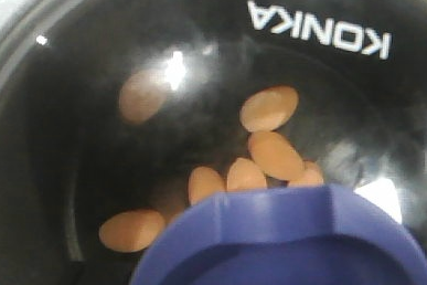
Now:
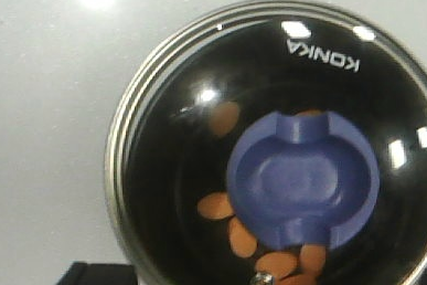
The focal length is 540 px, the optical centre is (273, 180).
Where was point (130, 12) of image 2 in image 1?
out of view
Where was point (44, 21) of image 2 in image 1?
out of view
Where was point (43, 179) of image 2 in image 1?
out of view
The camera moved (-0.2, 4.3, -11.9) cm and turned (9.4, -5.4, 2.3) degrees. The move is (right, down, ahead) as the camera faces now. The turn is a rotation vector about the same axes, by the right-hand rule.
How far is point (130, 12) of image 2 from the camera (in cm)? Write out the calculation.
In image 1: out of view, so can't triangulate
Depth ≈ 35.7 cm
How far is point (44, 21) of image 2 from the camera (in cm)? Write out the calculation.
In image 1: out of view, so can't triangulate
Depth ≈ 35.7 cm
